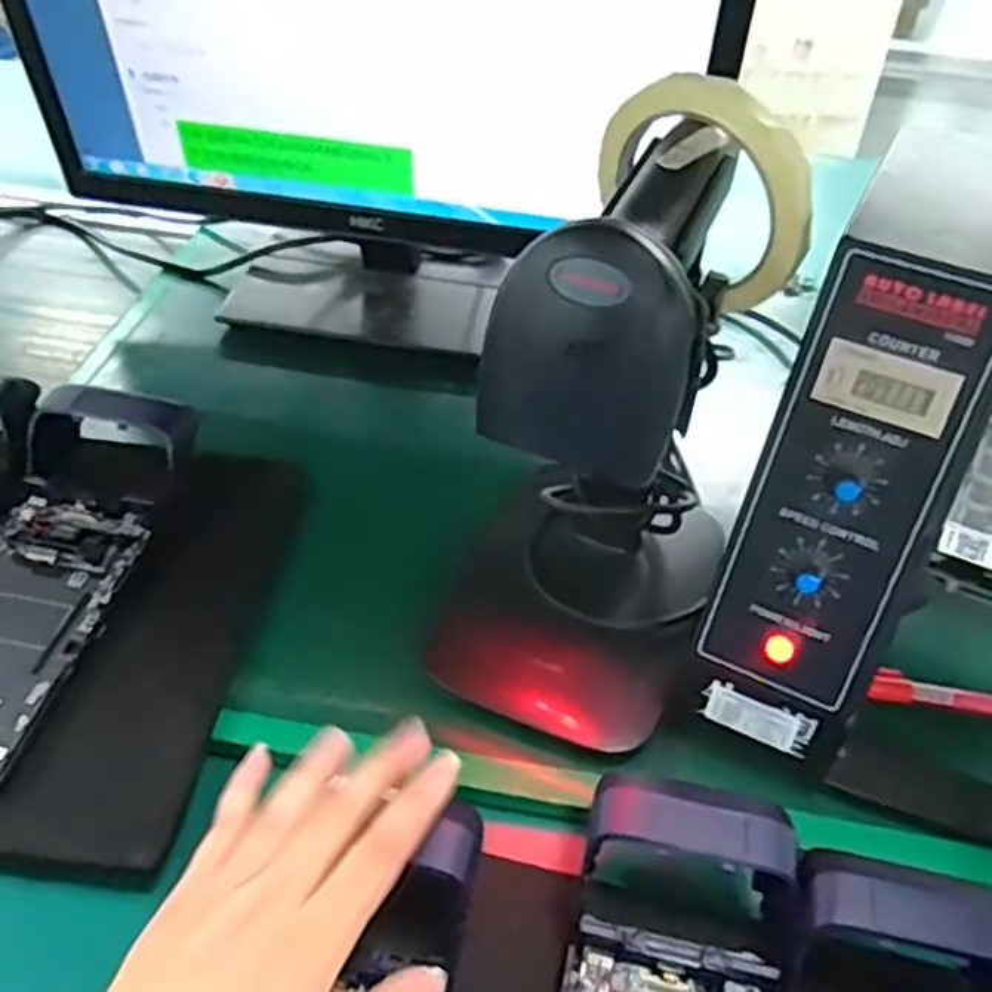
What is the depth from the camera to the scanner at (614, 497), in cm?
40.6
